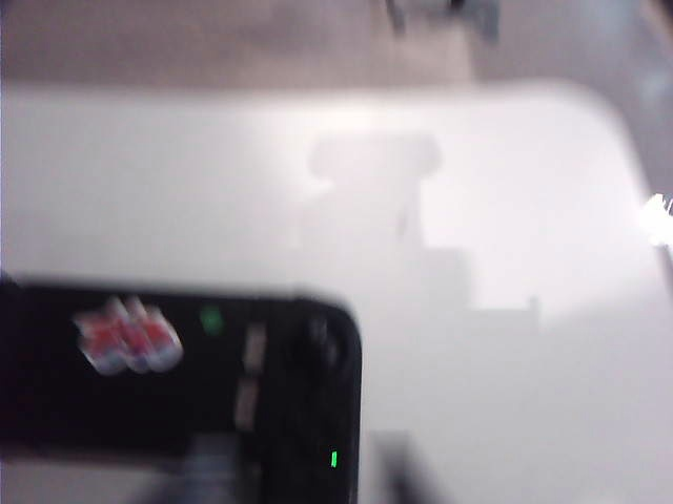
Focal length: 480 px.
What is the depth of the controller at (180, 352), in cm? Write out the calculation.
Physical span ≈ 7.6 cm
Endpoints: (174, 456), (184, 292)
Apparent span = √((184 − 174)² + (456 − 292)²) = 164 px
Depth = focal length × physical span / apparent span = 480 × 7.6 / 164 = 22.2 cm
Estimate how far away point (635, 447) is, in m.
0.233
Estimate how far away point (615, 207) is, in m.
0.305
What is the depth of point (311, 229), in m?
0.295
